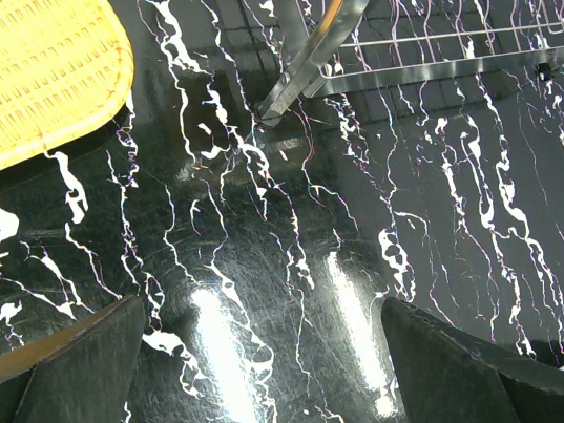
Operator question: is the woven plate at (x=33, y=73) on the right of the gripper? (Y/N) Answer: N
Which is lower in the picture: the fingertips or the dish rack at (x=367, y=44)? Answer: The fingertips
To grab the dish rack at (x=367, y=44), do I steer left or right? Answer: Right
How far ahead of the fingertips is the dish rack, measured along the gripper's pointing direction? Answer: 13.1 inches
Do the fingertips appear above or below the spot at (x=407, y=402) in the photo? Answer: Above
